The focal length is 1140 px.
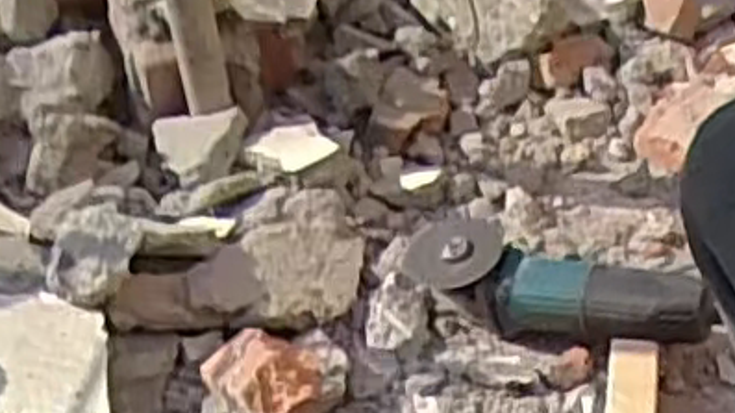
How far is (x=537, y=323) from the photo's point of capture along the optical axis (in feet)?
3.212

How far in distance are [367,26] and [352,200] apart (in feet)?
0.951

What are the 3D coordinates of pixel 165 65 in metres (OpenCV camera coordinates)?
(-0.204, -0.143, 1.180)

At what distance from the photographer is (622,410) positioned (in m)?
0.866

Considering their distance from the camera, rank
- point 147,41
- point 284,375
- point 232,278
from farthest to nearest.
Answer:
point 147,41 > point 232,278 > point 284,375

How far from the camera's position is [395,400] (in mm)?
974

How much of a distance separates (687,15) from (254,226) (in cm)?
60.0

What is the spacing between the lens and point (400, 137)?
3.883ft

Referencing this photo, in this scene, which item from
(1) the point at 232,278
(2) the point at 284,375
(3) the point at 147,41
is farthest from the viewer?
(3) the point at 147,41

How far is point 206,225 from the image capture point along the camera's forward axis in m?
1.073

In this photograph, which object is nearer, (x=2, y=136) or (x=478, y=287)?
(x=478, y=287)

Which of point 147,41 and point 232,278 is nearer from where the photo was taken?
point 232,278

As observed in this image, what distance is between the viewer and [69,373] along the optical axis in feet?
3.119

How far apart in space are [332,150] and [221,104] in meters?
0.130

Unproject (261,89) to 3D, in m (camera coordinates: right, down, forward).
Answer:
(-0.113, -0.126, 1.241)

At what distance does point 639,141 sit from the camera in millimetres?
1183

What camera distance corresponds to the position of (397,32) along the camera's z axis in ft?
4.211

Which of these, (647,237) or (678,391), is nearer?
(678,391)

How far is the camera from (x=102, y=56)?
1240 millimetres

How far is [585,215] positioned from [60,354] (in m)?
0.505

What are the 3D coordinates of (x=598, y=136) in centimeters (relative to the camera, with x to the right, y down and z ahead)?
(24.7, -7.5, 119.9)

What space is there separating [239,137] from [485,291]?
1.100 feet

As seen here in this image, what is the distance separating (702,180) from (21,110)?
857 mm
